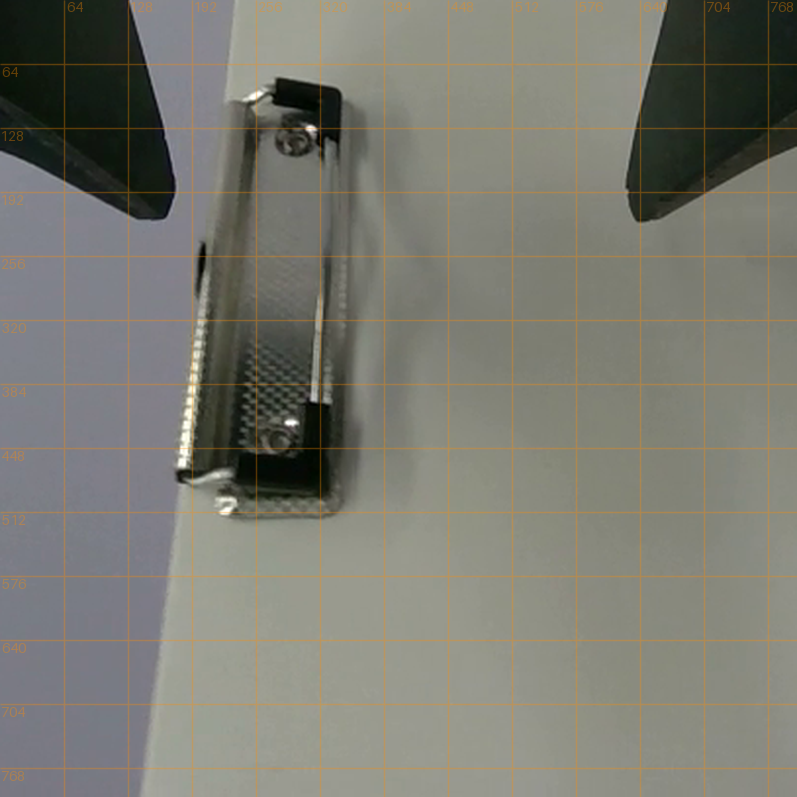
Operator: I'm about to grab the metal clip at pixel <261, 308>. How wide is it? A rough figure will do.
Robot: 31 mm
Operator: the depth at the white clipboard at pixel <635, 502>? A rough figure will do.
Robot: 129 mm
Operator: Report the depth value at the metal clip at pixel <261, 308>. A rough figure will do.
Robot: 152 mm
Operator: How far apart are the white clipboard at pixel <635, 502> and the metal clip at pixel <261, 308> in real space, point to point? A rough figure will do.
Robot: 78 mm
